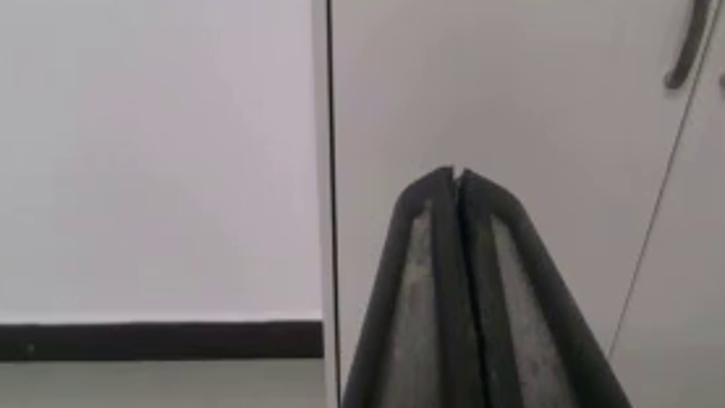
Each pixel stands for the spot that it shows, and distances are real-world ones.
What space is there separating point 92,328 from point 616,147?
828mm

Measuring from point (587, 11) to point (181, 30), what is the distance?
1.618ft

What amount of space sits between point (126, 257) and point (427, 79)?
26.00 inches

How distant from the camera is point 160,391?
4.047 feet

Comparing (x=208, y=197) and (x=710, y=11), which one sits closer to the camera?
(x=710, y=11)

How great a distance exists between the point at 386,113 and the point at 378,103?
12mm

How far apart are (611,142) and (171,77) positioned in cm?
51.9

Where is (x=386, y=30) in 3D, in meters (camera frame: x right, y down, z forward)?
(0.016, -0.119, 0.593)

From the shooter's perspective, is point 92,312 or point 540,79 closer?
point 540,79

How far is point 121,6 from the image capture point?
91.9cm

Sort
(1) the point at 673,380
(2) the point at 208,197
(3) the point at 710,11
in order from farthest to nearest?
(2) the point at 208,197, (1) the point at 673,380, (3) the point at 710,11

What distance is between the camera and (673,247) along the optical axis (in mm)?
754

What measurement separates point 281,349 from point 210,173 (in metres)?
0.330

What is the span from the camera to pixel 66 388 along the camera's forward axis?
1.235m

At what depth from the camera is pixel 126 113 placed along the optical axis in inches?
39.59

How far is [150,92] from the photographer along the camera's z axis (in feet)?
3.241

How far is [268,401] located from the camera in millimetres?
1226

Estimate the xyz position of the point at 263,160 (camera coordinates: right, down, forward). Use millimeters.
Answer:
(-121, -52, 1052)

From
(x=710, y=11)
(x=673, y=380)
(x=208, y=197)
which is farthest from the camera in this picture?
(x=208, y=197)

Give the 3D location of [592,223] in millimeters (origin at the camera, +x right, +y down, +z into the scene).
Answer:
(197, 17, 729)

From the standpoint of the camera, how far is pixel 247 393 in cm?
123.3

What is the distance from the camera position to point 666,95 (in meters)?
0.643

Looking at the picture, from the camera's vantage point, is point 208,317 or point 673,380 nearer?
point 673,380
